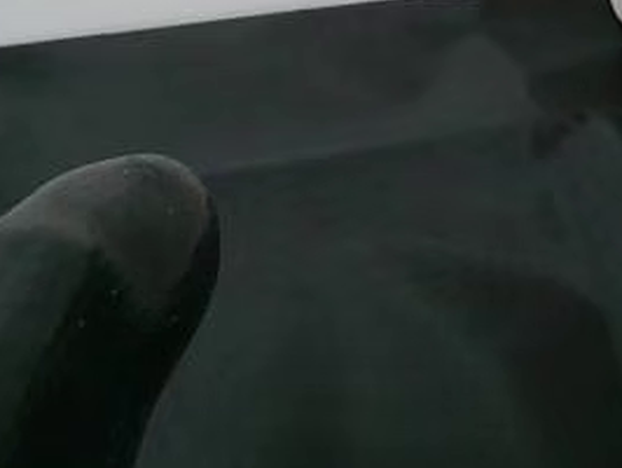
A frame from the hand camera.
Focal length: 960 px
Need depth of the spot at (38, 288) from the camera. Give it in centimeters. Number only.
7.2
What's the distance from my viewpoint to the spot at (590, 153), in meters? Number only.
0.474
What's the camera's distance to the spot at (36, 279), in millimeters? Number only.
72
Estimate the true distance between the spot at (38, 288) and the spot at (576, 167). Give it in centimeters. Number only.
42.7
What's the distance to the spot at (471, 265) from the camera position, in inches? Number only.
17.2
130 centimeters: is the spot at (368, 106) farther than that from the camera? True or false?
False
